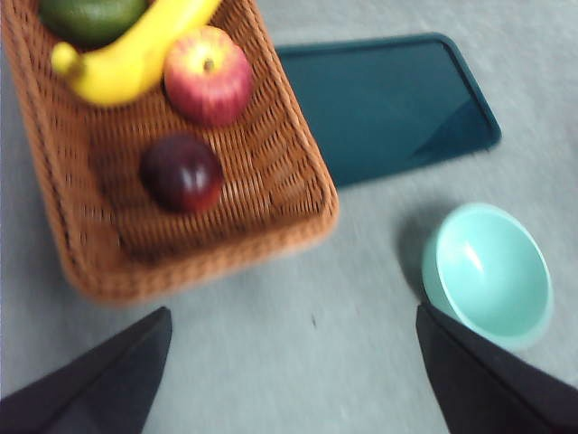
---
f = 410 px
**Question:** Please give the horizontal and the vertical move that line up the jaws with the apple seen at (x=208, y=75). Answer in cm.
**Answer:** 6.7 cm left, 6.3 cm up

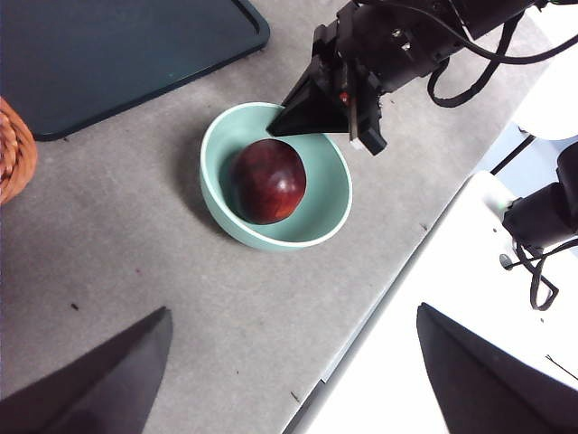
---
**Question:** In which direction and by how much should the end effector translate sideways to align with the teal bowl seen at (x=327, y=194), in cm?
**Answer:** 2.5 cm right

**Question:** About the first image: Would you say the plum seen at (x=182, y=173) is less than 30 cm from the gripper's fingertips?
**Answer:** yes

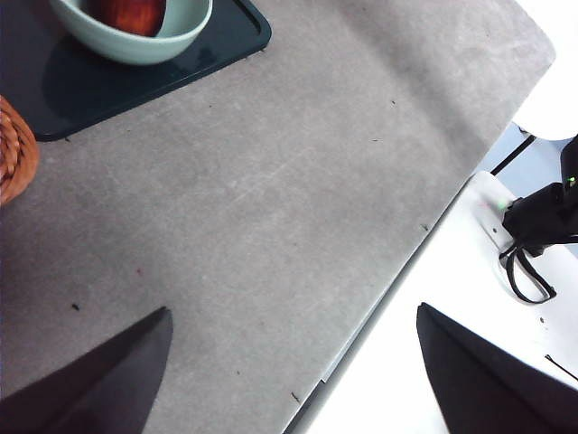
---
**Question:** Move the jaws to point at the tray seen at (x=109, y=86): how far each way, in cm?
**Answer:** 14.8 cm left, 5.4 cm up

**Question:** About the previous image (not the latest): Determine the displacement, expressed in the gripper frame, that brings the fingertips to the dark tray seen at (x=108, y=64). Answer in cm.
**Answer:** 15.3 cm left, 7.1 cm up, 25.2 cm forward

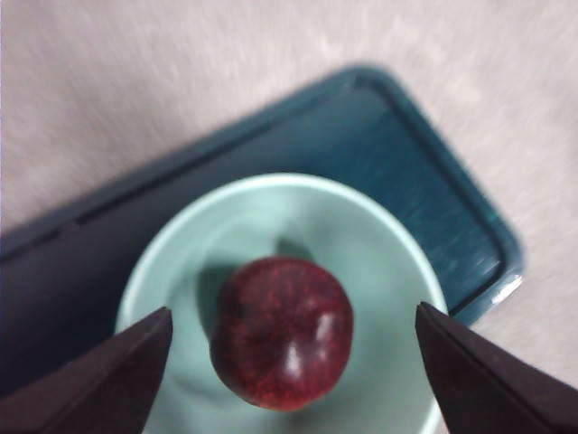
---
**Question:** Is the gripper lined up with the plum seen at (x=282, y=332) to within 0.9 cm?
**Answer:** no

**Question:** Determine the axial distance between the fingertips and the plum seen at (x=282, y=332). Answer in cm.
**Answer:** 2.0 cm

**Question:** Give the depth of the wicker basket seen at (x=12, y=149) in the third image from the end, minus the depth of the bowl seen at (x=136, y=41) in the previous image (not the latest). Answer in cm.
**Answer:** -7.3 cm

